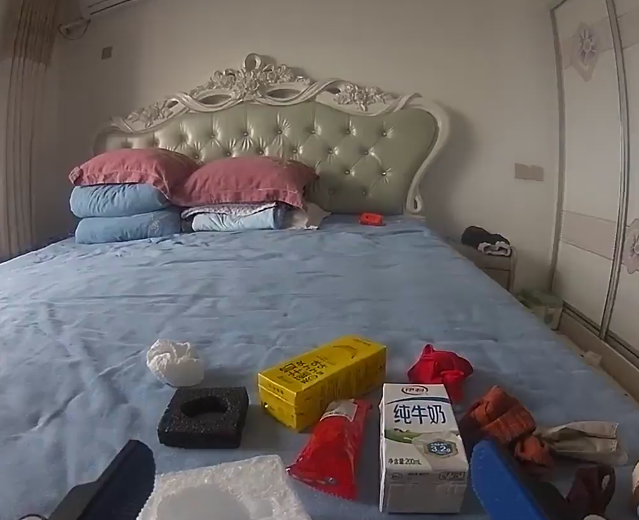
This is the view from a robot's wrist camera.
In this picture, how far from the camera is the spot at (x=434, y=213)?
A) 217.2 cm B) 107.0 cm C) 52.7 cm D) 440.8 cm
A) 217.2 cm
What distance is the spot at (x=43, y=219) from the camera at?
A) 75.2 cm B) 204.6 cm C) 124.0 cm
B) 204.6 cm
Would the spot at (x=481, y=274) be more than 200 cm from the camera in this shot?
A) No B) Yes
A) No
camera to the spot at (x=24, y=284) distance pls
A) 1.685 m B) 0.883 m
B) 0.883 m
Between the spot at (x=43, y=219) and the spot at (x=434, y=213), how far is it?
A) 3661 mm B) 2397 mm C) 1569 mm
B) 2397 mm
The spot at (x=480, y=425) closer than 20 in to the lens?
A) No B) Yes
B) Yes
